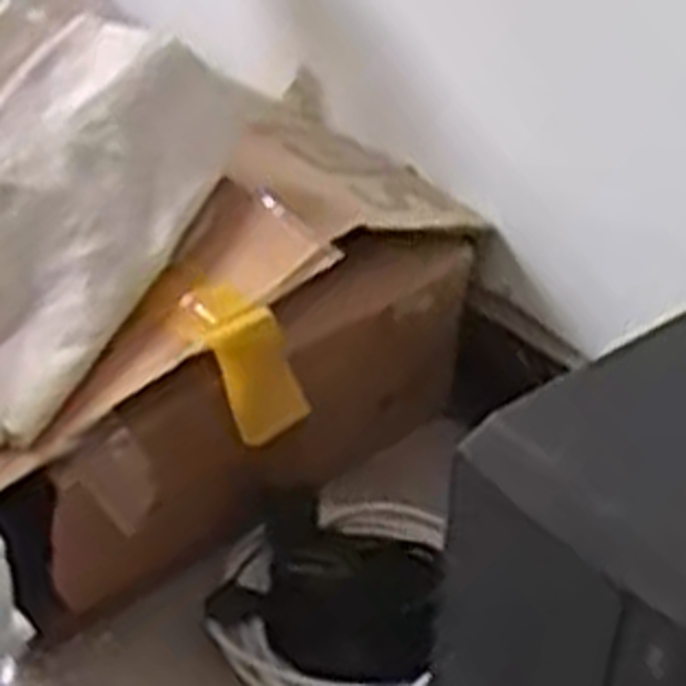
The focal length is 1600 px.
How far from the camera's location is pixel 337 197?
3.360 ft

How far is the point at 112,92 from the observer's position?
100.4 cm

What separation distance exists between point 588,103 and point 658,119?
7.0cm

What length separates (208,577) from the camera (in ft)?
3.514

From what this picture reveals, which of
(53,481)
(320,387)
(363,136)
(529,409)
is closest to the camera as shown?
(529,409)

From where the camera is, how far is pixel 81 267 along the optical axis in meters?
0.957

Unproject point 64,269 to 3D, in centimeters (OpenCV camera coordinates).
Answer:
(-16.3, -4.2, 94.9)

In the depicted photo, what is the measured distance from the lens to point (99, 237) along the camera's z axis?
969mm

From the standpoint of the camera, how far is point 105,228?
969 millimetres

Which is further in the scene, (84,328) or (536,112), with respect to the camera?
(536,112)

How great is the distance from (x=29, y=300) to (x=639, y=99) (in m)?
0.651

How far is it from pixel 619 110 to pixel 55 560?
66.8 cm

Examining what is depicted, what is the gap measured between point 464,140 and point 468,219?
215mm

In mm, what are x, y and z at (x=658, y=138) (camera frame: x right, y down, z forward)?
(273, -176, 1393)

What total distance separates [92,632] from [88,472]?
0.540 ft

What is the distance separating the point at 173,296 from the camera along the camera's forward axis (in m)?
0.976

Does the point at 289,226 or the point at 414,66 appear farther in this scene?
the point at 414,66

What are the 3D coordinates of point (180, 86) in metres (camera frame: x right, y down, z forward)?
(-0.100, -0.158, 1.011)

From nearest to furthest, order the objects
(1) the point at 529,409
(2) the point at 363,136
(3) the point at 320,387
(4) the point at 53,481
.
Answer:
(1) the point at 529,409, (4) the point at 53,481, (3) the point at 320,387, (2) the point at 363,136

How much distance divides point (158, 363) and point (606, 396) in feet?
1.020

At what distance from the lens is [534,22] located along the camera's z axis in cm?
133.9

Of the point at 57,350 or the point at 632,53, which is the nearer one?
the point at 57,350

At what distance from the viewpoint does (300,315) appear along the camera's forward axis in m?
1.002
